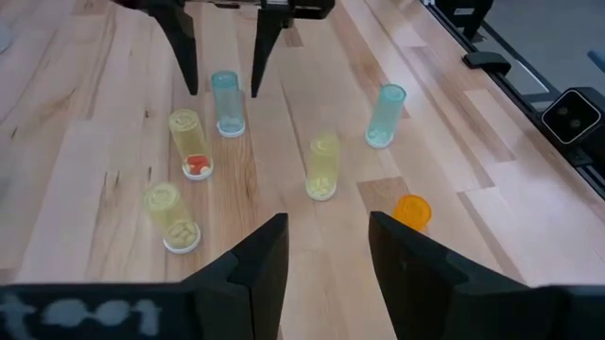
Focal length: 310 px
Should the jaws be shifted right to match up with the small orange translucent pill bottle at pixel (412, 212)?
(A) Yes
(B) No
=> (A) Yes
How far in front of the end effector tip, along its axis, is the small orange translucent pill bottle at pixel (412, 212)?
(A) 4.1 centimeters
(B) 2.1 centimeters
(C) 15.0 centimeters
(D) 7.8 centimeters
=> (D) 7.8 centimeters
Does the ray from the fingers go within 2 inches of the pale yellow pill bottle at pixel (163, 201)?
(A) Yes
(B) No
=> (B) No
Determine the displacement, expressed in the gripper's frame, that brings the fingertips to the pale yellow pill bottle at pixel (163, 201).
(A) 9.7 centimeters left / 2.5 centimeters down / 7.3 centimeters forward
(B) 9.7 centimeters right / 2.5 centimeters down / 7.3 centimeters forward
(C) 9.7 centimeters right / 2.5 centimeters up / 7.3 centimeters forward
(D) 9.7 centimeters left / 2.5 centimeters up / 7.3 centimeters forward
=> (A) 9.7 centimeters left / 2.5 centimeters down / 7.3 centimeters forward
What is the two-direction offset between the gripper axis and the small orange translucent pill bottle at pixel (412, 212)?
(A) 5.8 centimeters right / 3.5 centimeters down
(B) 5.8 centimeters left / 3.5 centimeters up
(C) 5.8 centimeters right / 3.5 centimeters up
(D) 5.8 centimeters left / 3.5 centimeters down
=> (A) 5.8 centimeters right / 3.5 centimeters down
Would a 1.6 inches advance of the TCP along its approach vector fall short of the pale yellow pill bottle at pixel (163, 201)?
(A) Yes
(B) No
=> (A) Yes
